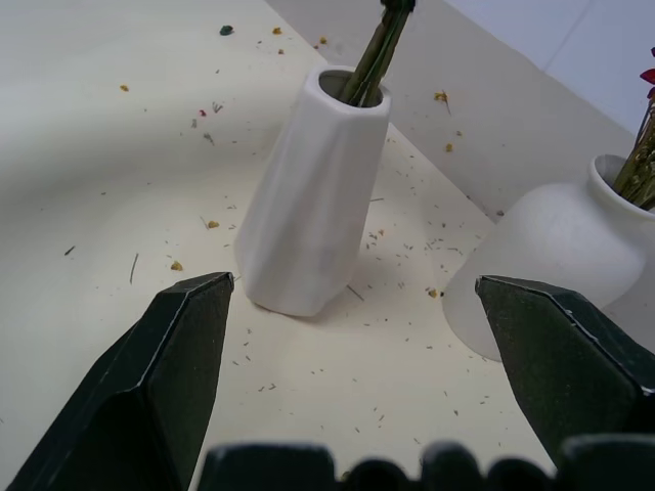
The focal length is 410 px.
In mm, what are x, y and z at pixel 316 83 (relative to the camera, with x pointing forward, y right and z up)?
(178, -3, 71)

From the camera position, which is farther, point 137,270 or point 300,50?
point 300,50

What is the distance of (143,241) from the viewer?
0.271 m

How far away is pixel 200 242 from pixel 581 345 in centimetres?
25.3

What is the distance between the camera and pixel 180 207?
29.9 cm

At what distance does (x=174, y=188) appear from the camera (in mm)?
309

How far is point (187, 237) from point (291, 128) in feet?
0.442

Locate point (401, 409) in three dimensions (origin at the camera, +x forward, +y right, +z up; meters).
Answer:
(0.249, 0.048, -0.103)

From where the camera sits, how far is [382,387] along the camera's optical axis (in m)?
0.255

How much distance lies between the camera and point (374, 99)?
0.191m

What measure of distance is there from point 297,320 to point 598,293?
17.7 centimetres

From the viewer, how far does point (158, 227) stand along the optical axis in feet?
0.924

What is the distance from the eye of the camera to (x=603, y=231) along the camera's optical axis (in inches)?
8.25

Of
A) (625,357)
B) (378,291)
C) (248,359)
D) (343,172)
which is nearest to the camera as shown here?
(625,357)

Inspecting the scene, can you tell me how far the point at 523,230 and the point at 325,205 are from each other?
0.120 m

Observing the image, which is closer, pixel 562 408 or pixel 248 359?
pixel 562 408

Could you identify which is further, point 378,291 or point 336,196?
point 378,291

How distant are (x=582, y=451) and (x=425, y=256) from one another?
29.7 cm

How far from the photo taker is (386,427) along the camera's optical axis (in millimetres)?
239

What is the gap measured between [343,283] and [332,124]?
11.8 cm

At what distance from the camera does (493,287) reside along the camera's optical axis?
0.098 metres

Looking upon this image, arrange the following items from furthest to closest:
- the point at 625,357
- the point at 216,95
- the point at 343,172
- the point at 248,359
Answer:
the point at 216,95 > the point at 248,359 > the point at 343,172 > the point at 625,357

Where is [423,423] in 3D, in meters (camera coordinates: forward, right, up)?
(0.247, 0.061, -0.111)
